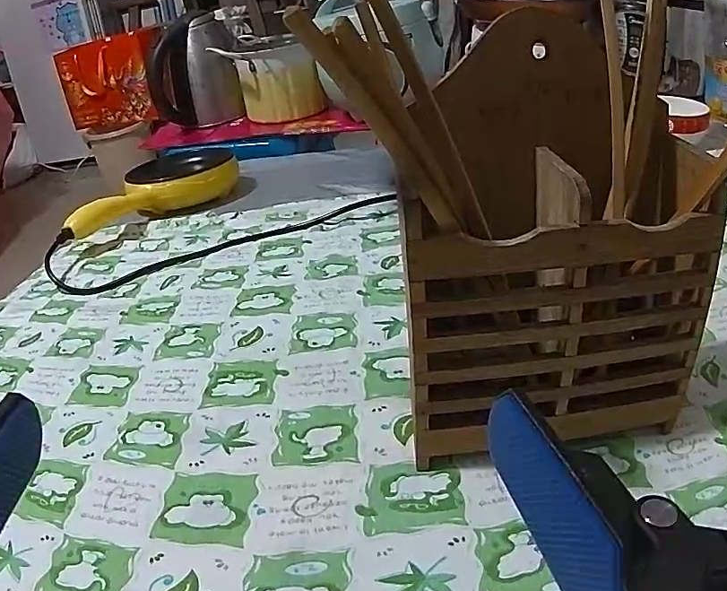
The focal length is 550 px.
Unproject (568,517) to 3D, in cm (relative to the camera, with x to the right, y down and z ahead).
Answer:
(3.6, 3.7, 8.4)

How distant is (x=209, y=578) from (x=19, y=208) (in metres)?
2.336

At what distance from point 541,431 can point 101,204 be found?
558mm

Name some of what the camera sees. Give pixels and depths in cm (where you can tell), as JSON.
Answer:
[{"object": "yellow pan", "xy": [176, 179], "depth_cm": 61.7}, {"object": "green-and-white tablecloth", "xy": [229, 421], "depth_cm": 29.2}, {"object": "slatted wooden utensil holder", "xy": [561, 323], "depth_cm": 22.2}, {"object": "black power cord", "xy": [213, 249]}]

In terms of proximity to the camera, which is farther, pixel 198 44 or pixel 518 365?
pixel 198 44

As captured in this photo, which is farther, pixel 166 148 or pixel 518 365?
pixel 166 148

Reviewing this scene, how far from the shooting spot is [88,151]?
7.452 feet

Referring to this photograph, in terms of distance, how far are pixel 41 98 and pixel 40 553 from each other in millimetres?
2550

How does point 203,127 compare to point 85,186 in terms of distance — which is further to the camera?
point 85,186

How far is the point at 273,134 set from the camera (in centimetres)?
90.8

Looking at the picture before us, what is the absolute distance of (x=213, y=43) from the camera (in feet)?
2.997

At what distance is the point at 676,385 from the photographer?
9.55 inches

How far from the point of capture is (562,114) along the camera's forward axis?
0.237 meters

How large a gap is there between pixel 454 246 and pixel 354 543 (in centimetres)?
13.0

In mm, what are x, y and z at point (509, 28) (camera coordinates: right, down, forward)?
(70, -116, 221)

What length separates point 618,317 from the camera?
0.221 m

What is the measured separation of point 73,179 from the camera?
2192mm

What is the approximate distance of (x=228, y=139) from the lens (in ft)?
3.023
